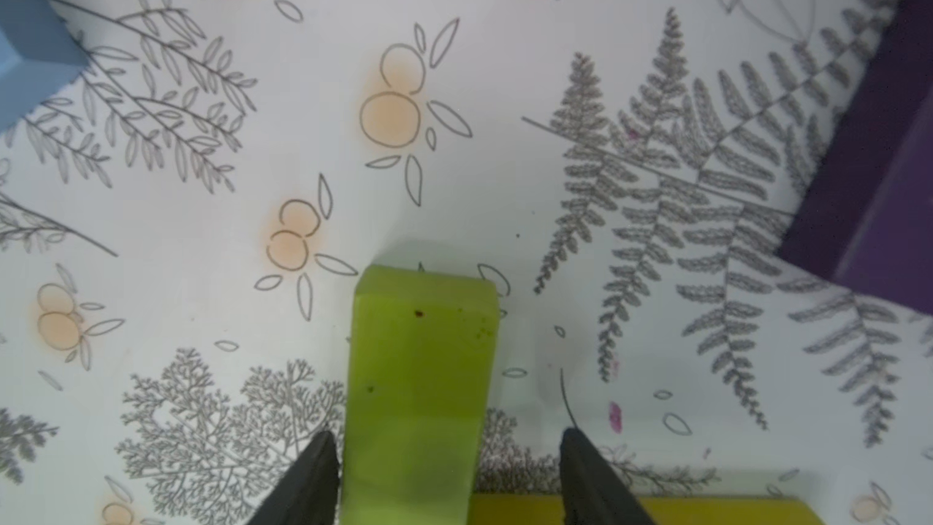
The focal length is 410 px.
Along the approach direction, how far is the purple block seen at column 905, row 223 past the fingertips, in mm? 7
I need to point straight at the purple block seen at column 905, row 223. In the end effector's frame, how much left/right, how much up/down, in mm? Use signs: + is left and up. -87, 52
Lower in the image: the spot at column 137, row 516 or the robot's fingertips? the spot at column 137, row 516
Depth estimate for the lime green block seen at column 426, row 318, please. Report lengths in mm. 83
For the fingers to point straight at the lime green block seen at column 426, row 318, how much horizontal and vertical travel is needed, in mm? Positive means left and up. 4, 34
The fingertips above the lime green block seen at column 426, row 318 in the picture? no
